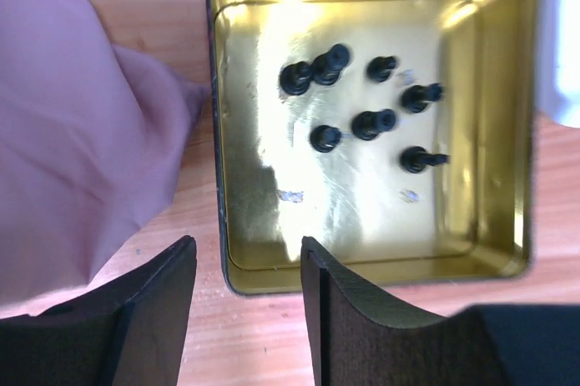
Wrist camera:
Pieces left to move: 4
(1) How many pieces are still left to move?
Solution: 4 pieces
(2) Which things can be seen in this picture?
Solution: A purple cloth, a yellowish tray, several small black pieces, a wooden surface, part of a pale object at the right edge and two dark gripper fingers.
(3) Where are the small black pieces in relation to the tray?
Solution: In the tray
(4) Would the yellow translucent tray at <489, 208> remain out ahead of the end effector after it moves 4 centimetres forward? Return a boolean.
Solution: true
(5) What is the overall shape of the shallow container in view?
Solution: It is a rectangle with rounded corners.
